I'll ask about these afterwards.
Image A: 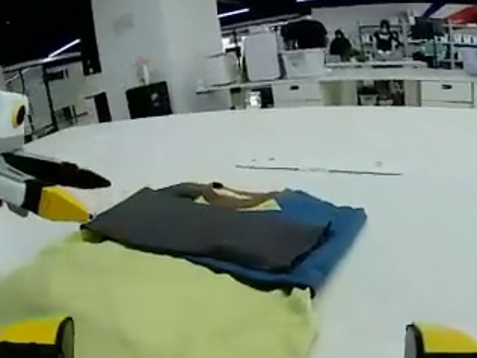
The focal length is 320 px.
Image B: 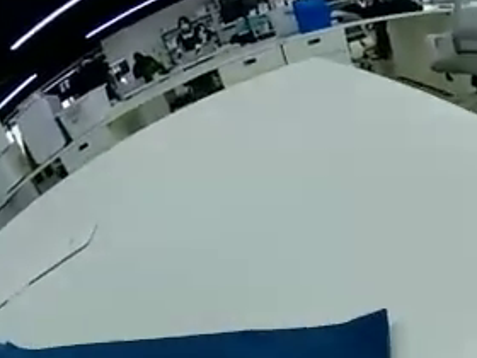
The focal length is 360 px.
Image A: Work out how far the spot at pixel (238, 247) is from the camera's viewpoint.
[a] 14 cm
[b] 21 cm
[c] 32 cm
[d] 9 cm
c
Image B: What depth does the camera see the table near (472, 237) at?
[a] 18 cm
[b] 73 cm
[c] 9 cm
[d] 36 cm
a
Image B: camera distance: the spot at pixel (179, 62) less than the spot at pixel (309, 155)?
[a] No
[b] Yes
a
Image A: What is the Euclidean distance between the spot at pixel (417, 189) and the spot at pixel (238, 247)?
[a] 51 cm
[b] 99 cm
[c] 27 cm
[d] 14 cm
c
